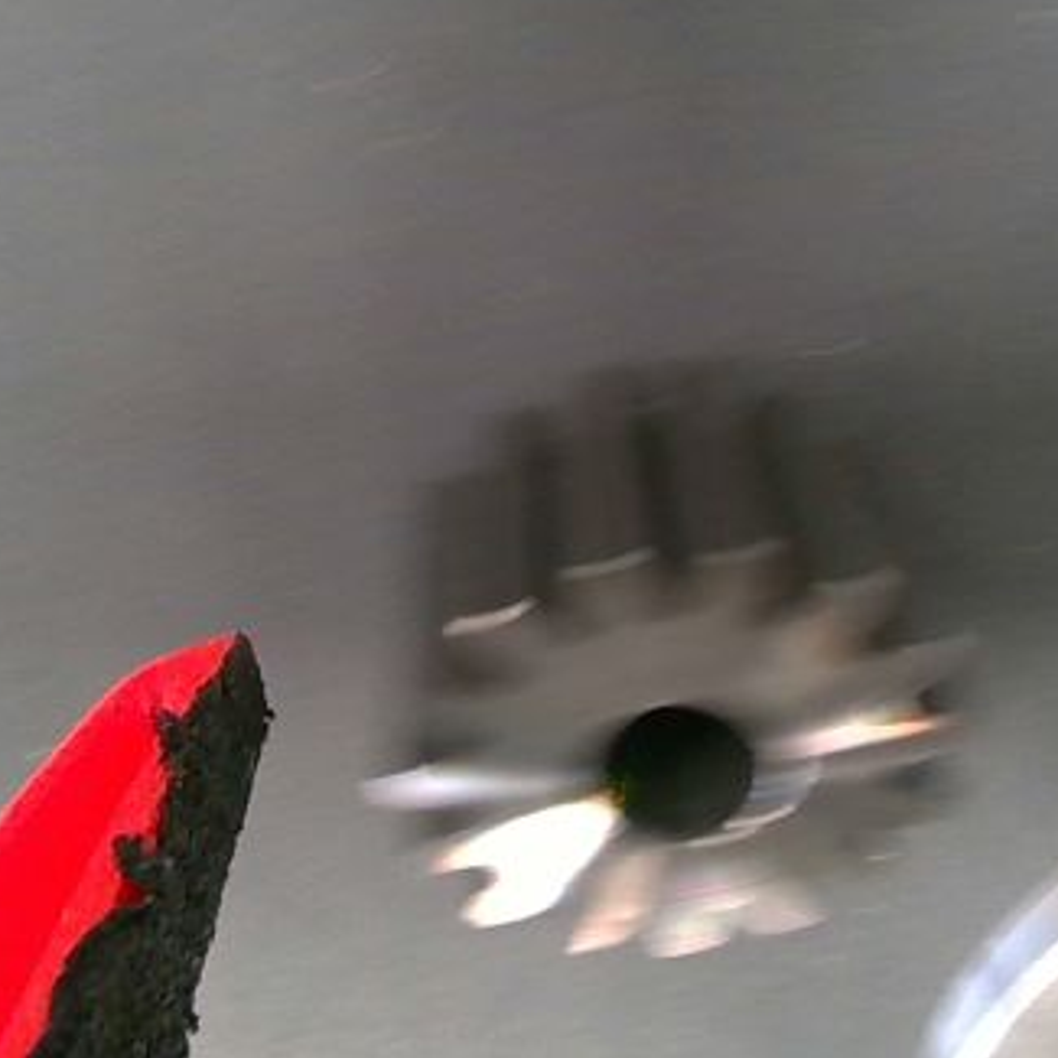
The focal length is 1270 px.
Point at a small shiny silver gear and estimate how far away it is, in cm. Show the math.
Position in the image: (678, 711)
Edge pixels: (613, 944), (745, 397)
Size in the image = √((745 − 613)² + (944 − 397)²) = 563 px
Physical size ≈ 4.5 cm
Depth = focal length × physical size / size in the image = 1270 × 4.5 / 563 = 10.2 cm
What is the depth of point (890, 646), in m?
0.086
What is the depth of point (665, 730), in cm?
9.5
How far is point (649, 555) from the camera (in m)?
0.085
